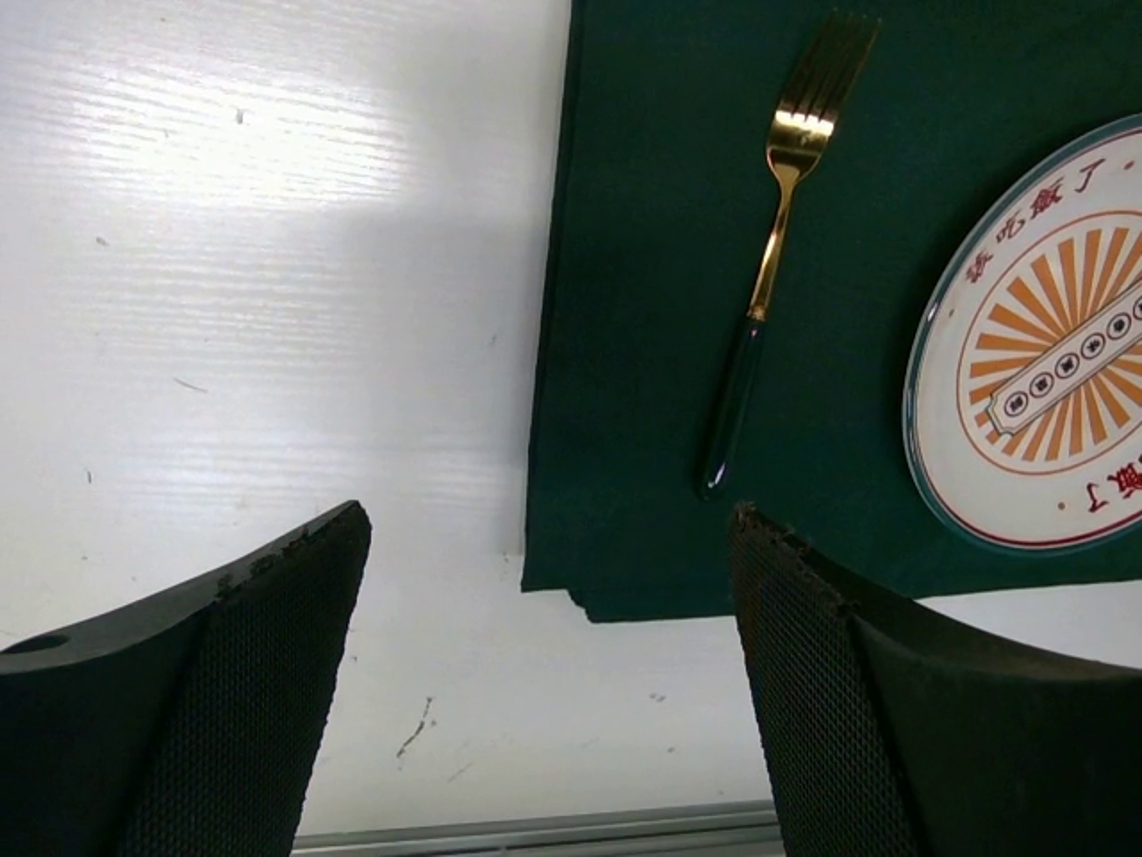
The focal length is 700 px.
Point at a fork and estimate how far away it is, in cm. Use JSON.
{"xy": [818, 84], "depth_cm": 25.3}
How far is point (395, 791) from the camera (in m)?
0.36
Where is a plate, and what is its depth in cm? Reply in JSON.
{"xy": [1025, 366], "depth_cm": 31.8}
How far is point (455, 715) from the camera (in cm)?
34.8
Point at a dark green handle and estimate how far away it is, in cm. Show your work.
Location: (732, 406)
Edges: (705, 499), (756, 320)
Span in pixels = sqrt((756 - 705)**2 + (499 - 320)**2) = 186 px
True span ~ 8.1 cm
Distance = focal length * true span / span in pixels = 700 * 8.1 / 186 = 30.5 cm
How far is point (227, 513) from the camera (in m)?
0.29
